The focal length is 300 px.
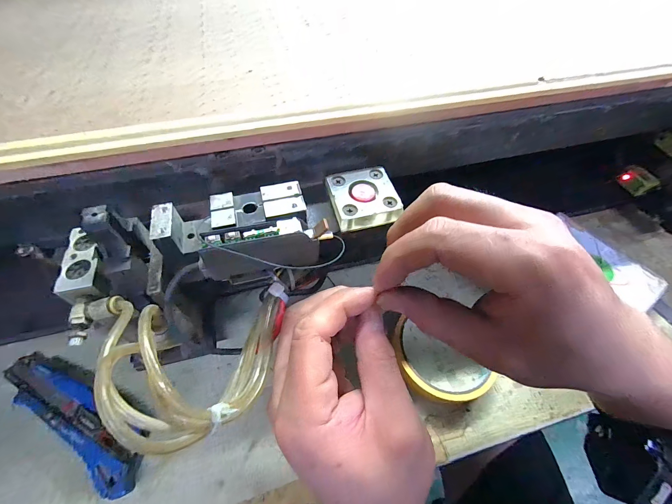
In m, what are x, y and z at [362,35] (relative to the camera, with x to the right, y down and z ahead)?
(0.023, -0.188, 0.260)

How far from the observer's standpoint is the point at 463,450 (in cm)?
23.6

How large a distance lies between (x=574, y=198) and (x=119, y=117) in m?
0.49

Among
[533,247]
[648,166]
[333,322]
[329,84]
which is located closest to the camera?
[533,247]

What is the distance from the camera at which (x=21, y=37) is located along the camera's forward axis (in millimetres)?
244

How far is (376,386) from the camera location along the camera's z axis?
153 mm

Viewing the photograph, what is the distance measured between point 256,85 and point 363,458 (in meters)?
0.23

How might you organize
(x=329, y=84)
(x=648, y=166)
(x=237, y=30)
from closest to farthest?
1. (x=329, y=84)
2. (x=237, y=30)
3. (x=648, y=166)

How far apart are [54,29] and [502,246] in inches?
15.10

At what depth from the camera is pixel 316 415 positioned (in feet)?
0.44

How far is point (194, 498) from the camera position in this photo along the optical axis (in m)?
0.22

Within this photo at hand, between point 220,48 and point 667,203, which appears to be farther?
point 667,203

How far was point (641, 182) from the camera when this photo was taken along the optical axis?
32.9cm

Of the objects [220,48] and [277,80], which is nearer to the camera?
[277,80]

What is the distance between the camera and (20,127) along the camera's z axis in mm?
170

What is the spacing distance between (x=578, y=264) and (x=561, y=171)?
343mm

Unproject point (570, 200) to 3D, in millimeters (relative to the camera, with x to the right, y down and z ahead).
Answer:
(312, -69, 398)

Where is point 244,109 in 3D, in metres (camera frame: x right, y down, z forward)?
(-0.057, -0.088, 0.185)

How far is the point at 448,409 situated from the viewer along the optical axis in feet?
0.82

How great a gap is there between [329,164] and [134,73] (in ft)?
0.51

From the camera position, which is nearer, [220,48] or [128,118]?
[128,118]

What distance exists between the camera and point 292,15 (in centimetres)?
28.9
